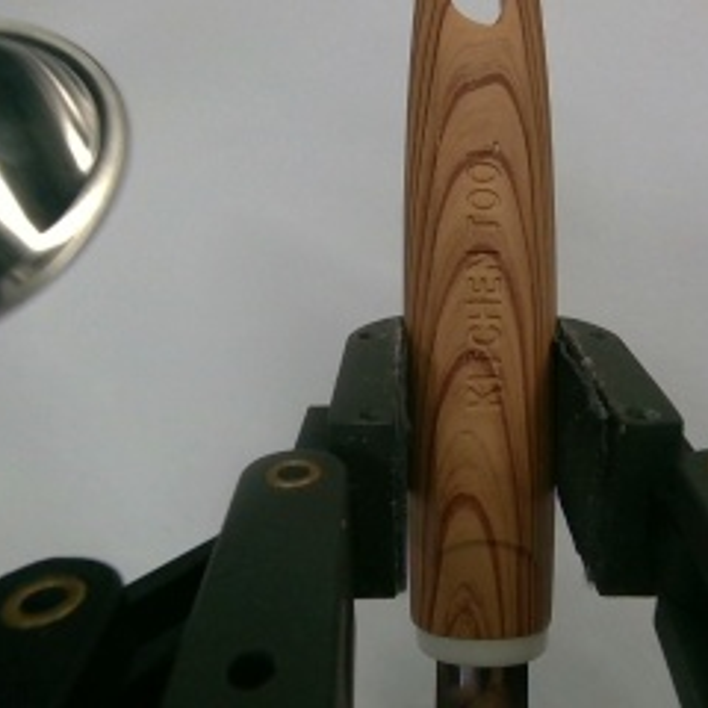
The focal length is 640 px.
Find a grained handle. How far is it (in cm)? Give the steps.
Pixel: (482, 296)
Opposite edges: (408, 333), (553, 333)
Apparent size = 553 - 408 = 145 px
True size: about 2.2 cm
Depth = focal length * true size / apparent size = 640 * 2.2 / 145 = 9.7 cm
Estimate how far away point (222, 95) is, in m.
0.23
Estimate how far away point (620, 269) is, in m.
0.19
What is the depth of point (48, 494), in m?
0.16
